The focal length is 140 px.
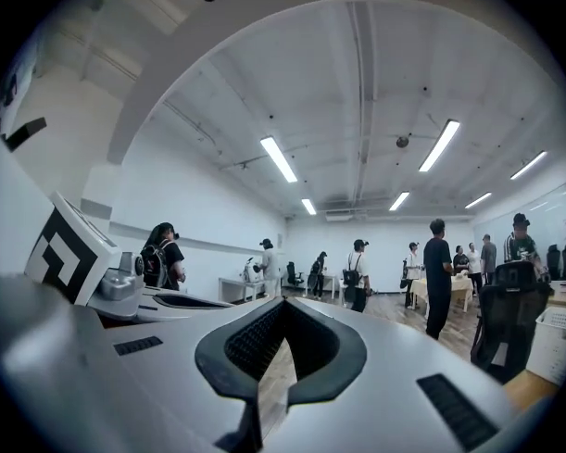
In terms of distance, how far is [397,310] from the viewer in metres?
2.456

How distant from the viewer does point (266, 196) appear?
4186 mm

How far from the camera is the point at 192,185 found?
6.983 ft

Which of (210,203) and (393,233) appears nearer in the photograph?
(210,203)

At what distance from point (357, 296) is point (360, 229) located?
3.178 metres

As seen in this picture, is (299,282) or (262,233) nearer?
(262,233)

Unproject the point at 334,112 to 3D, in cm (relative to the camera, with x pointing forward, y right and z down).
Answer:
(173.6, 79.4, -176.9)

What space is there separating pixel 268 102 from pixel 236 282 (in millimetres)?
3128

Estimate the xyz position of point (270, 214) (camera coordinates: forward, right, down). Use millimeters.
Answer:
(4675, -406, -406)

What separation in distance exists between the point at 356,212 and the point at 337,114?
3.500 meters

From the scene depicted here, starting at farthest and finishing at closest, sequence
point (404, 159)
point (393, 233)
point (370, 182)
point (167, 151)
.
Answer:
point (393, 233), point (370, 182), point (404, 159), point (167, 151)

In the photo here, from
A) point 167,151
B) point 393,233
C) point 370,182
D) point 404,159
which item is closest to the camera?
point 167,151

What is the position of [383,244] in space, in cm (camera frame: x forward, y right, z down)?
(418.1, 345.2, 60.2)

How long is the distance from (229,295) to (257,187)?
111.83 inches

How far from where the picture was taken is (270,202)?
457.3 centimetres

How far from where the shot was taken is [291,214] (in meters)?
5.267

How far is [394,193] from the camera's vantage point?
386.7 centimetres

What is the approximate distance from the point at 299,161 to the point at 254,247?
252.1 cm

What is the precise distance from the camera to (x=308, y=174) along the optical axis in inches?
133.52

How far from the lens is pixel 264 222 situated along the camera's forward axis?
4315 millimetres

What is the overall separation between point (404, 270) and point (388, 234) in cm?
175.2

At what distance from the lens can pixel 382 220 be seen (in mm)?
4325

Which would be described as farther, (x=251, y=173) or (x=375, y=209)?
(x=375, y=209)
